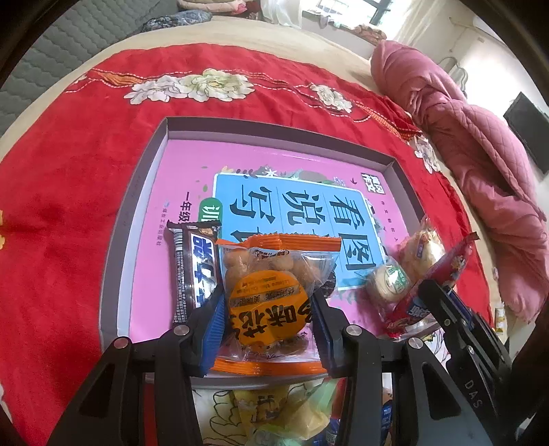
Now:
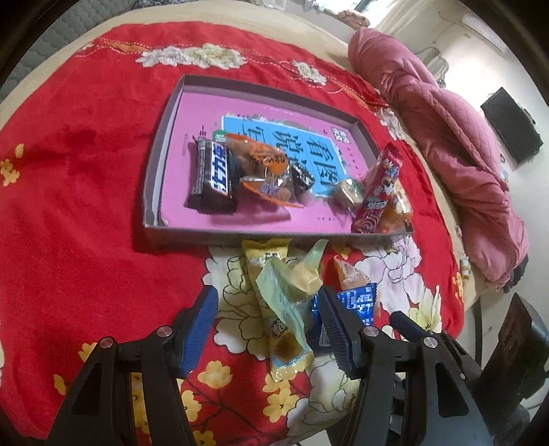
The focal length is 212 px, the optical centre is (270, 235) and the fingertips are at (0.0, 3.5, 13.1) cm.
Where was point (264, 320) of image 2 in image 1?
out of view
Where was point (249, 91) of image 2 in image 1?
[256, 133]
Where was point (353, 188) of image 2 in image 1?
[390, 278]
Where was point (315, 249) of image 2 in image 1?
[326, 382]
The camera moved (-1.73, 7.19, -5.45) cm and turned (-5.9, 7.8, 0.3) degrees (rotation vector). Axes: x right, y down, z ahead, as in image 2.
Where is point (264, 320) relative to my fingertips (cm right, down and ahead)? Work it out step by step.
In image 1: out of view, so can't triangulate
Depth ≈ 15.1 cm
Right of the camera ≈ -0.4 cm
Down from the camera ≈ 6.4 cm
Offset = (right, down, depth) - fingertips = (-0.4, 6.4, 15.1) - (0.0, 3.5, 13.1) = (-0.4, 2.9, 2.0) cm
If I closed now, would that point be between the fingertips? no
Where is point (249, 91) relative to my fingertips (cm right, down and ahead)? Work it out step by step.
In image 1: (256, 133)
Lens distortion: noticeable, but triangulation still works here
Without the rotation = (256, 133) rotated by (5.9, -7.8, -0.3) degrees = (224, 102)
Disparity in x = 224 - 249 = -25 px
Pixels from centre = 224 - 270 = -46 px
Depth = (focal length * move right - pixels from centre * move ahead) / disparity = (212 * (-1.73) - (-46) * (-5.45)) / (-25) = (-366.76 - 250.7) / (-25) = -617.46 / (-25) = 24.7 cm
Right of the camera ≈ -2.8 cm
Down from the camera ≈ -20.2 cm
Offset = (right, down, depth) - fingertips = (-2.8, -20.2, 24.7) - (0.0, 3.5, 13.1) = (-2.8, -23.7, 11.6) cm
If I closed now, would that point be between the fingertips? no
